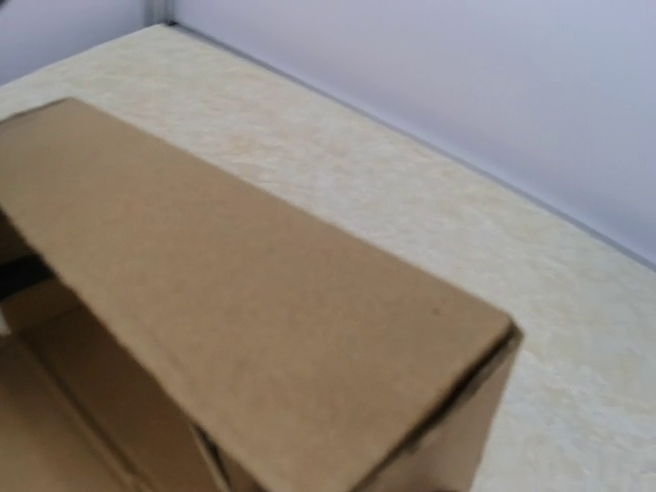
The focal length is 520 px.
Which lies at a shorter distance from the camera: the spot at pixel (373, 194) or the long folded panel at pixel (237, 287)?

The long folded panel at pixel (237, 287)

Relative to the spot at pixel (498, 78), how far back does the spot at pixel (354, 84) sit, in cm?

10.7 cm

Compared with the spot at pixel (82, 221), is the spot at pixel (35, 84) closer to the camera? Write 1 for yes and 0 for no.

0

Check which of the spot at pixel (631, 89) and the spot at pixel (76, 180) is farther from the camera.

The spot at pixel (631, 89)

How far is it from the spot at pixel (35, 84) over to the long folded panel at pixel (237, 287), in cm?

62.9 cm

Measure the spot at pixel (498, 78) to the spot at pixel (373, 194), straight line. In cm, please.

20.3 cm

